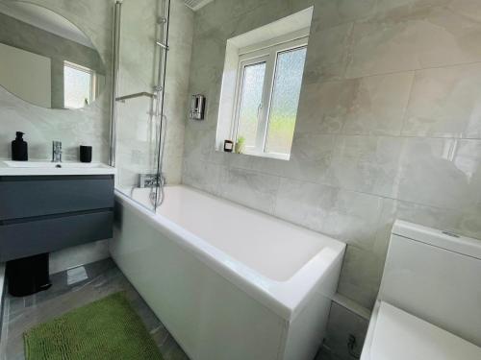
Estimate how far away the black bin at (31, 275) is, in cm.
144.9
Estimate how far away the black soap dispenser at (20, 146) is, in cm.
140.1
